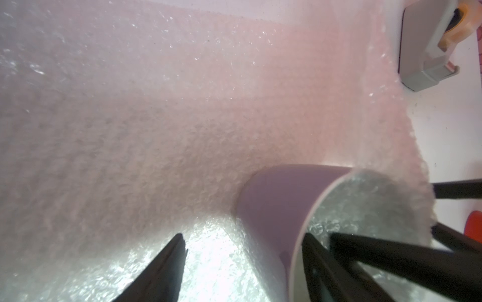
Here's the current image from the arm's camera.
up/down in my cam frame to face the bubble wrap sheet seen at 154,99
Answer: Up.
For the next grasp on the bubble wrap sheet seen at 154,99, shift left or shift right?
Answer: Left.
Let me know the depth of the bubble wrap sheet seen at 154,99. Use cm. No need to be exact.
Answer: Approx. 12 cm.
